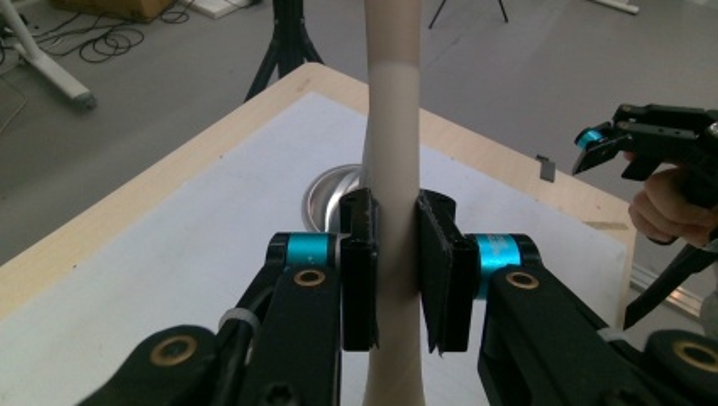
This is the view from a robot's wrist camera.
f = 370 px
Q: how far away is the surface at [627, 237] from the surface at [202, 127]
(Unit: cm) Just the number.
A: 142.1
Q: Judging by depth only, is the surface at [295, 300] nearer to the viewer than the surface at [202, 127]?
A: yes
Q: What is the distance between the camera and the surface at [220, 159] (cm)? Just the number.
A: 48.7
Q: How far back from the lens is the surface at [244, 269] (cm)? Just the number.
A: 39.2
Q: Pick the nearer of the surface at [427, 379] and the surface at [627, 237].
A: surface at [427, 379]
